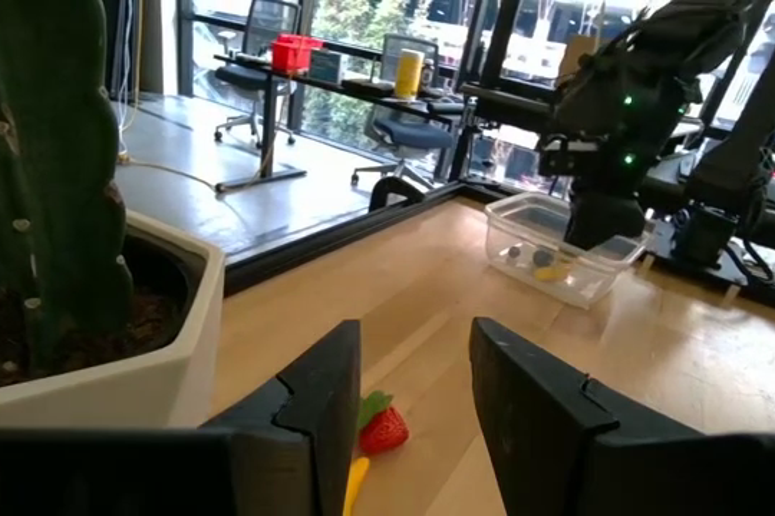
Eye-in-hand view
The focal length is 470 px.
The strawberry @ column 383, row 429 lies ahead of the gripper tips, along the gripper axis, by 141 millimeters.
Seen from the wrist camera, the strawberry @ column 383, row 429 is offset from the fingertips by 4 millimeters to the left.
